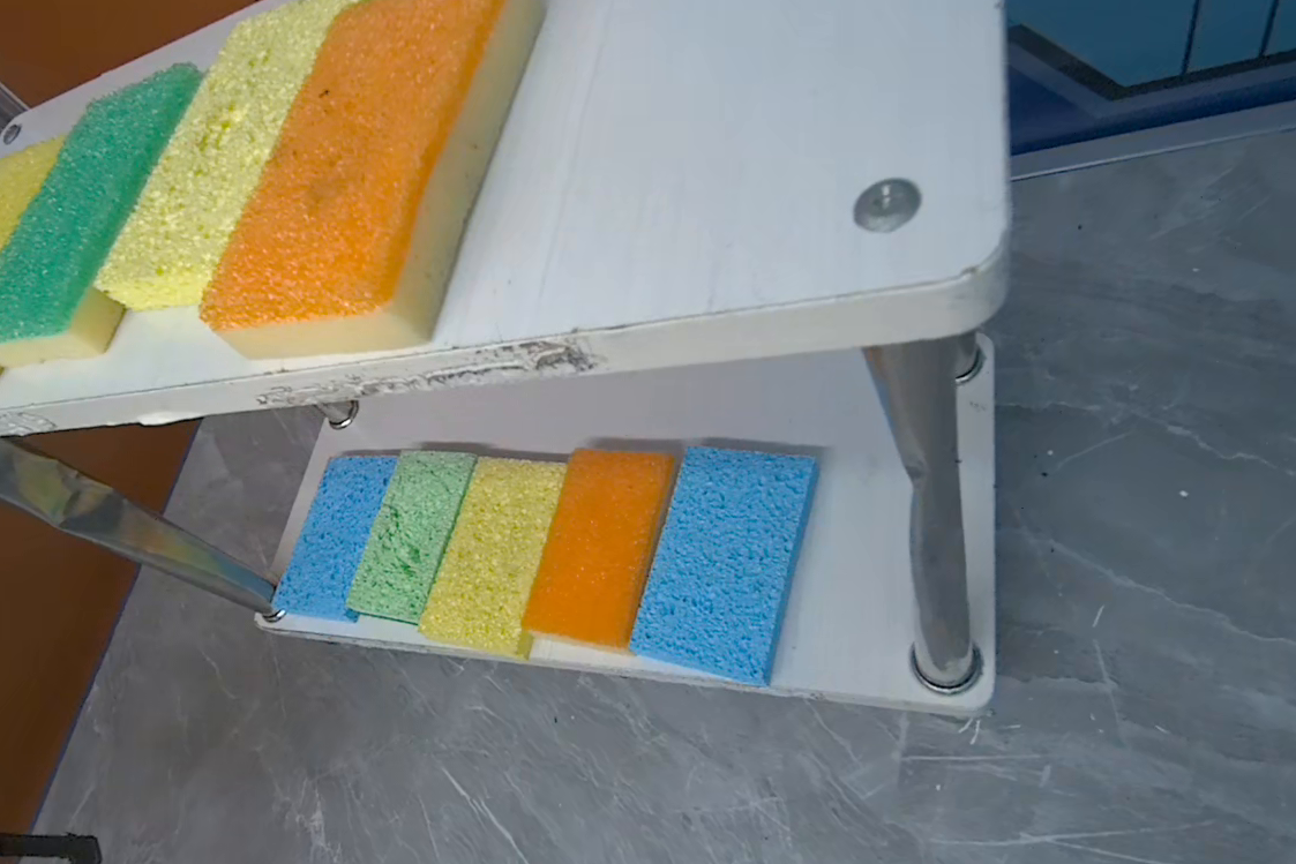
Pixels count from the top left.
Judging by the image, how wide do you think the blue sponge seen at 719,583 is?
~7.5 cm
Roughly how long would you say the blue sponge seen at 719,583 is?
~11.9 cm
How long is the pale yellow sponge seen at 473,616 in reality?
~12.1 cm
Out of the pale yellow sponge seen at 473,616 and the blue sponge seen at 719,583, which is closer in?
The blue sponge
